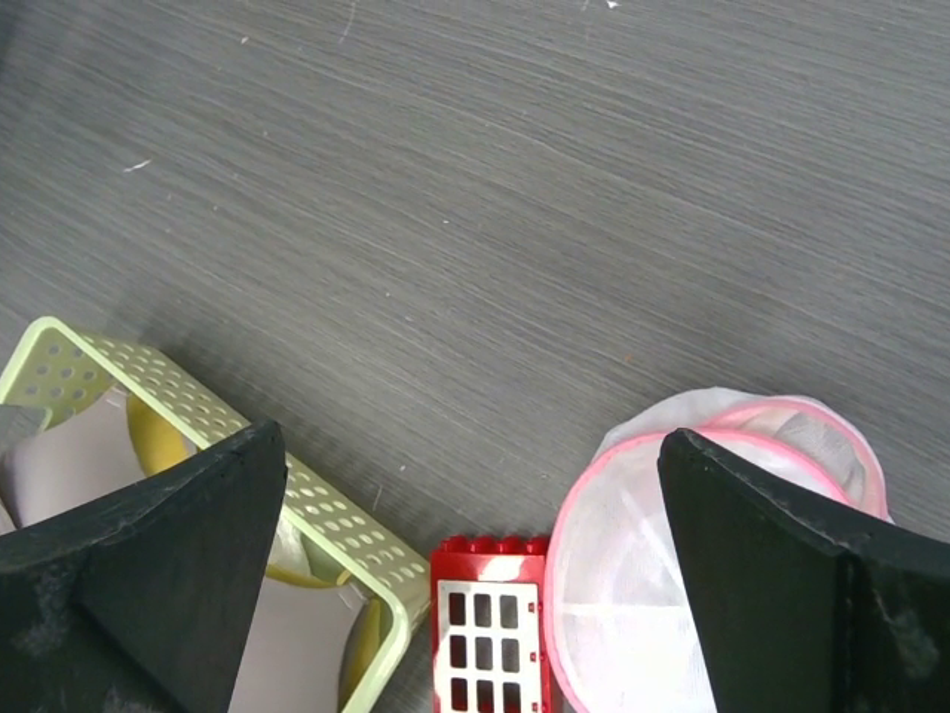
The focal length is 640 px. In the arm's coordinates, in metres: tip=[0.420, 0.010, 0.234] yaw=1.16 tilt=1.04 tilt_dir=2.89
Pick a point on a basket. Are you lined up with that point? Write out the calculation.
Basket: pixel (64, 367)
Where the gripper would land if lowered vertically: (579, 451)
Error right in the picture ≈ -0.317 m
Error up in the picture ≈ 0.052 m
Picture right, in the arm's axes = (cos(yaw), sin(yaw)) = (cos(1.16), sin(1.16)) = (0.399, 0.917)
Picture up, in the arm's axes = (-sin(yaw), cos(yaw)) = (-0.917, 0.399)
Move = error right * picture right + error up * picture up = -0.317 * (0.399, 0.917) + 0.052 * (-0.917, 0.399) = (-0.174, -0.270) m
Goal = tip + move = (0.420, 0.010) + (-0.174, -0.270) = (0.246, -0.260) m
Distance to move = sqrt((-0.174)^2 + (-0.270)^2) = 0.321 m
Lined up (within 0.02 m)? 0.321 >= 0.02, so no
